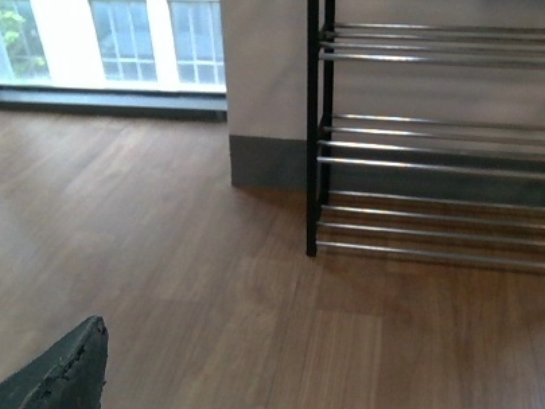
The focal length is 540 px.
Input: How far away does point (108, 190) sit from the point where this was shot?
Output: 1.212 meters
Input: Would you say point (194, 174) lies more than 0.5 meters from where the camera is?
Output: yes
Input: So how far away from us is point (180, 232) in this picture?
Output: 1.051 meters
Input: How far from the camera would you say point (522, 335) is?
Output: 0.783 meters
